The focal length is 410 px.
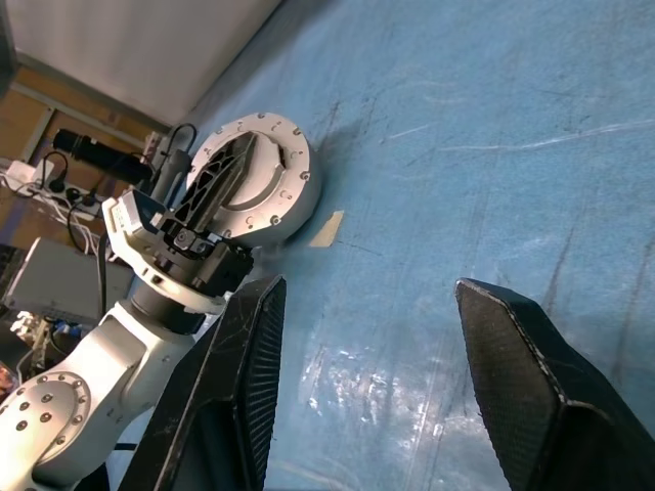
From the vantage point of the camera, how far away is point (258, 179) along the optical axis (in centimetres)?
24.5

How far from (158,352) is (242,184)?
0.111 meters

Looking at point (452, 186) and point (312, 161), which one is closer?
point (452, 186)

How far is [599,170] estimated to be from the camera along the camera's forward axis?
0.134 metres

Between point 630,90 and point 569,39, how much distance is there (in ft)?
0.135

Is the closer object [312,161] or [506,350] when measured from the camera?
[506,350]

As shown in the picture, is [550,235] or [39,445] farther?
[39,445]

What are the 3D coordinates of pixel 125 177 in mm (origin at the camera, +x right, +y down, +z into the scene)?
(-369, -129, 749)

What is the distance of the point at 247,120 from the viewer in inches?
11.10

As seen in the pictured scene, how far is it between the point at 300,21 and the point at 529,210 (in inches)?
15.60

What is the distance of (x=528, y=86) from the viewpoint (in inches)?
6.70

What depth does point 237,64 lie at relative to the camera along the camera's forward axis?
611mm

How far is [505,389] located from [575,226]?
3.26 inches

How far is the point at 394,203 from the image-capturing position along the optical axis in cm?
21.3

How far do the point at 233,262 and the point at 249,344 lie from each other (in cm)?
17.9

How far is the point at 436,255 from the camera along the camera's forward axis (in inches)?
7.02

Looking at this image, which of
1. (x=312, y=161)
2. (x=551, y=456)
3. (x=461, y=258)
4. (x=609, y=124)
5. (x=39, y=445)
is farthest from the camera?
(x=312, y=161)

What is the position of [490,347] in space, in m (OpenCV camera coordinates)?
(0.034, 0.021, 0.082)

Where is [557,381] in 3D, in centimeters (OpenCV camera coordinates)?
(3.7, 2.1, 6.3)

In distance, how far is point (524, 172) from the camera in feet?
0.516

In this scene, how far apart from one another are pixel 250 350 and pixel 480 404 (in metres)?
0.056

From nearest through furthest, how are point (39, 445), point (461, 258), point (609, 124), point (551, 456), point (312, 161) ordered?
point (551, 456)
point (609, 124)
point (461, 258)
point (39, 445)
point (312, 161)

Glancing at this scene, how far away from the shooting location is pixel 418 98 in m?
0.229
